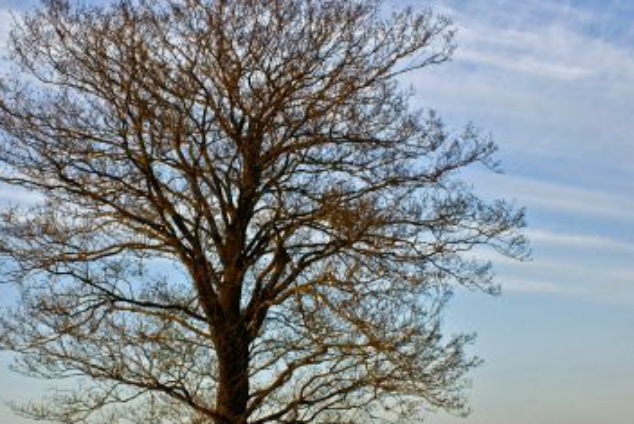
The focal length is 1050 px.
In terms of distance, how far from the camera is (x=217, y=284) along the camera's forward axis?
19.6 meters

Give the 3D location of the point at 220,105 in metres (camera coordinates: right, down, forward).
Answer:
(-1.73, -1.90, 18.88)

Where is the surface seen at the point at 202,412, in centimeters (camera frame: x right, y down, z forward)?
(-206, 361, 1877)

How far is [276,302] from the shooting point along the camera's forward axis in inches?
755

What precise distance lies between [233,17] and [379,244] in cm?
479

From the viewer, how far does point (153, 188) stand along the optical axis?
63.5 ft

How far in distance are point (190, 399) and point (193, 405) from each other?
0.40 ft

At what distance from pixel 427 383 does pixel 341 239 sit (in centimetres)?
297

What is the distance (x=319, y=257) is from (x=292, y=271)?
598 millimetres

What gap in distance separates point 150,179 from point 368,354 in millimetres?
5076

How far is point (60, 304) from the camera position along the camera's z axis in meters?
18.9

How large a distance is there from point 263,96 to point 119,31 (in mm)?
2884

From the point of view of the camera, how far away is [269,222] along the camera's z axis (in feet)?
64.2

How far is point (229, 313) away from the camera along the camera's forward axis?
1933cm

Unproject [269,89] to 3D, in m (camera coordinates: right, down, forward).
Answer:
(-0.86, -2.18, 18.89)

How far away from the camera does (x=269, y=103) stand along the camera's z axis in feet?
62.0

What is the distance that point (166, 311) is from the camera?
19.2 metres

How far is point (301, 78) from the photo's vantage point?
62.4 feet
